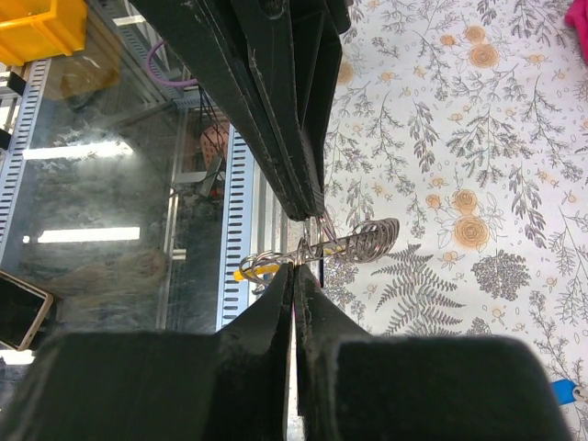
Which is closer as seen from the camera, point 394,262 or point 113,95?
point 394,262

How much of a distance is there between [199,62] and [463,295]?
0.401 metres

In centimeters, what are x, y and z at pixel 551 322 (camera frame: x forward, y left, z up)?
(39.6, -28.3, -10.9)

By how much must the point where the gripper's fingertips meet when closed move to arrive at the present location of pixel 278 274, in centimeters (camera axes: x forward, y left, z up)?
(-2.3, 0.6, 0.1)

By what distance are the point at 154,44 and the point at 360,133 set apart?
1.266 feet

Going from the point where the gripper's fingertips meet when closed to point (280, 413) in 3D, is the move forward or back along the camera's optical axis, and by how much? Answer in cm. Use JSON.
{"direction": "back", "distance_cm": 8.6}

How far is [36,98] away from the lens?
602mm

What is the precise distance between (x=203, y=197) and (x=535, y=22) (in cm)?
53.3

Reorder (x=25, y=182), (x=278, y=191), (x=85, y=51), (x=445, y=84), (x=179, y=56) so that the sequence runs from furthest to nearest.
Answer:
(x=85, y=51) → (x=25, y=182) → (x=445, y=84) → (x=278, y=191) → (x=179, y=56)

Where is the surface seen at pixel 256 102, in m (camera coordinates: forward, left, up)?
(0.122, 0.014, 0.041)

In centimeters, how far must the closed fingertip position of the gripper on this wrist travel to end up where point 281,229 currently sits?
32.4

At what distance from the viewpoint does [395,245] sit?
1.460 ft

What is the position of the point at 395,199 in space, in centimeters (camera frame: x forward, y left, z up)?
(46.2, -12.6, 3.2)

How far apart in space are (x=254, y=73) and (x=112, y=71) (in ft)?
1.971

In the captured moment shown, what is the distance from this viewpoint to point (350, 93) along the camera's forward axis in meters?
0.517

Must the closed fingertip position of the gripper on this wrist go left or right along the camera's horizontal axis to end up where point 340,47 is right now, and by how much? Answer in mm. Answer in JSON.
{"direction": "right", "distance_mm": 20}

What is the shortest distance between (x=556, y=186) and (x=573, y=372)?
214mm

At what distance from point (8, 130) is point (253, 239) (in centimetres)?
47.1

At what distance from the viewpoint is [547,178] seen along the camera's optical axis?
17.40 inches

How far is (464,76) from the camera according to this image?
49.9cm

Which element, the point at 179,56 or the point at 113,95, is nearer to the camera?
the point at 179,56

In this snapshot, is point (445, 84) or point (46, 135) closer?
point (445, 84)

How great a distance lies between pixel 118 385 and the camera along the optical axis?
1.23 inches

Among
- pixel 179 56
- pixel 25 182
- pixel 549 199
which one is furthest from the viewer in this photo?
pixel 25 182

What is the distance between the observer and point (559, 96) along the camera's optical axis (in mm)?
470

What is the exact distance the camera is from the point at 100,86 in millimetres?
589

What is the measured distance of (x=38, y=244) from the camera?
1.705ft
